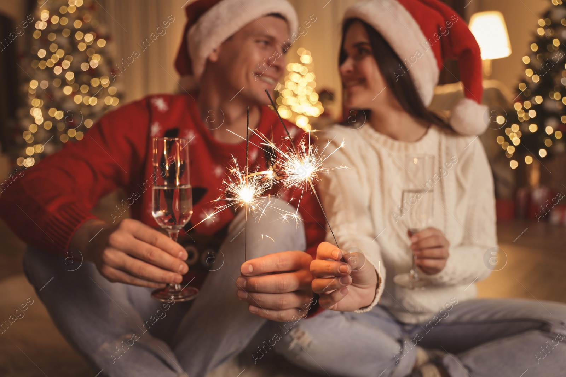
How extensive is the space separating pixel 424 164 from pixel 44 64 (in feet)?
13.7

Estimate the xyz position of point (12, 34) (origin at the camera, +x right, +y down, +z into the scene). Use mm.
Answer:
(-2891, -1645, 4328)

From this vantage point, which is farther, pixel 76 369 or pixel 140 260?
pixel 76 369

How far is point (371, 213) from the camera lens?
990 millimetres

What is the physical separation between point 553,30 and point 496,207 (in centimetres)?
141

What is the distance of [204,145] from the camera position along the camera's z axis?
1101mm

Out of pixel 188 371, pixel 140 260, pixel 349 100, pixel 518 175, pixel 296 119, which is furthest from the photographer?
pixel 296 119

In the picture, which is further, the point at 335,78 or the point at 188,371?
the point at 335,78

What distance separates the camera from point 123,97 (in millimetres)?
4391

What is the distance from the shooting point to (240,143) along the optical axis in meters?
1.10

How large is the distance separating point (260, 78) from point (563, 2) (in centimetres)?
307

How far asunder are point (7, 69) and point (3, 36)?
0.33m

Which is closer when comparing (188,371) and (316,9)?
(188,371)

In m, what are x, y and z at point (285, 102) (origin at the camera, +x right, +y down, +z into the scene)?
(0.03, -0.98, 4.65)

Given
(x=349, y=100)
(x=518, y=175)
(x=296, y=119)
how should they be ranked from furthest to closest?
(x=296, y=119), (x=518, y=175), (x=349, y=100)

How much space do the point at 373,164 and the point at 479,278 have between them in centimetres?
38

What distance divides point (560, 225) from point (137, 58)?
4.84 meters

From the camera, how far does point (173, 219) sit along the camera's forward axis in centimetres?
69

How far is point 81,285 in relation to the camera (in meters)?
0.83

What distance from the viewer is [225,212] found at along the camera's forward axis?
1.06 metres

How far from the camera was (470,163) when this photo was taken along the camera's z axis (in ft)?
3.33

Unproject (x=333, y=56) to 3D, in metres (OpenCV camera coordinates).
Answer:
(0.61, -1.59, 4.89)

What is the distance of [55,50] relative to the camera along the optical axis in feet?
12.7
